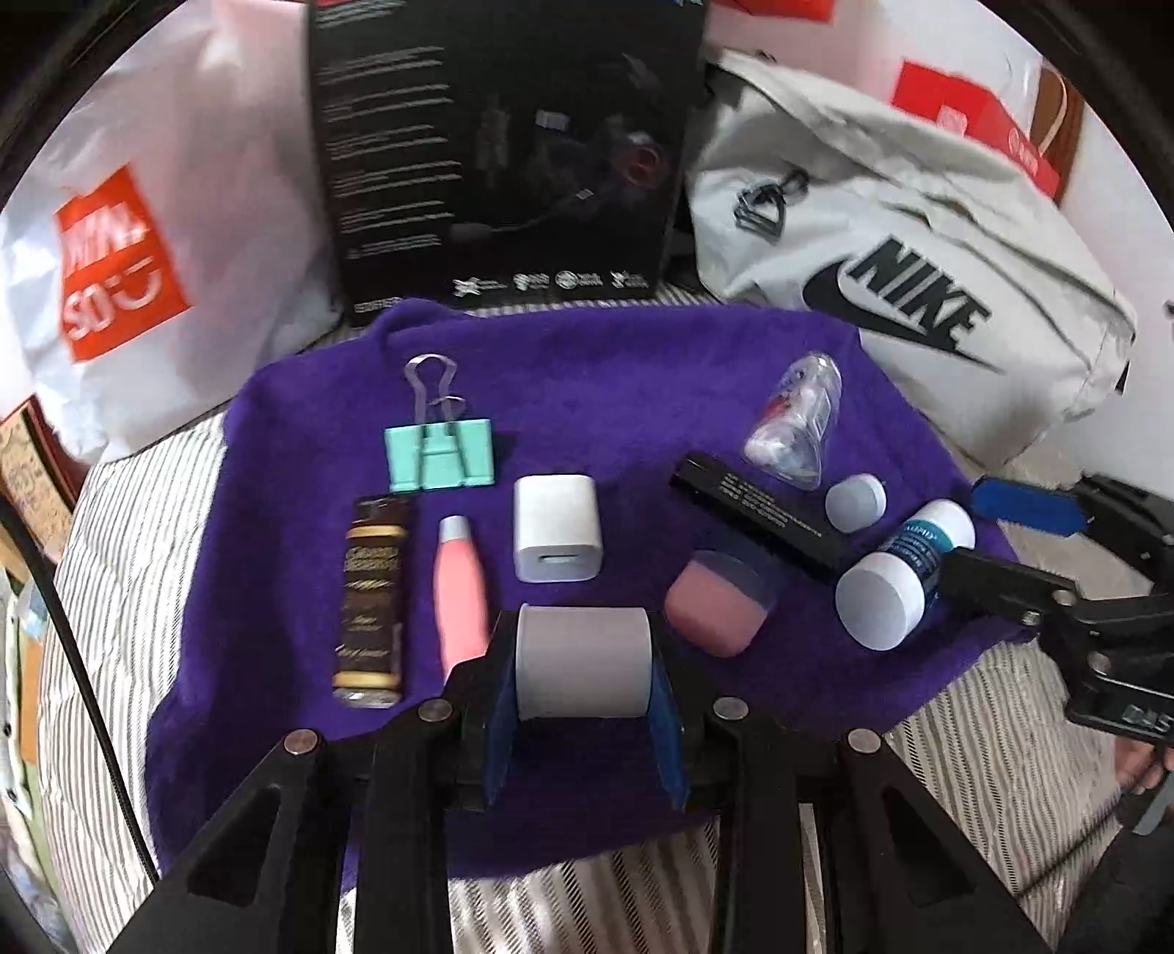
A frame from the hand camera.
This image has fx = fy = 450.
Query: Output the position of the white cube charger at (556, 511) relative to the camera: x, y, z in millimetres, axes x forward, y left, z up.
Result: 145, 8, -1
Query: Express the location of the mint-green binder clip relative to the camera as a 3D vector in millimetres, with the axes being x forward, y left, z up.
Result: 171, 51, 23
